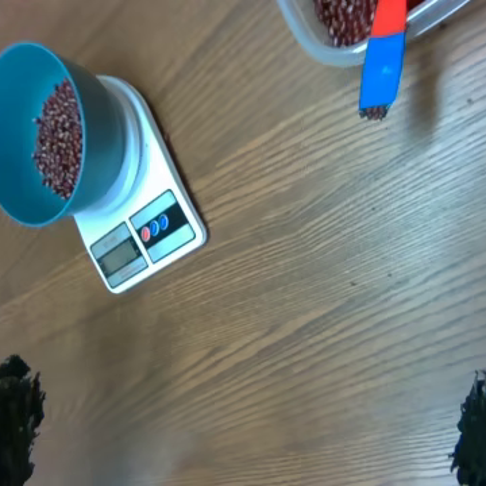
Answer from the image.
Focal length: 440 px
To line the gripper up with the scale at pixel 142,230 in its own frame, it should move 11.9 centimetres to the left and 10.7 centimetres down.
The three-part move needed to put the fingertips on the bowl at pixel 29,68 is 22.2 centimetres to the left, 4.9 centimetres up and 38.2 centimetres forward.
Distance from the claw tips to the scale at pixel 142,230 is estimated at 38.1 centimetres.
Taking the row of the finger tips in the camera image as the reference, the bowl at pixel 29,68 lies above it.
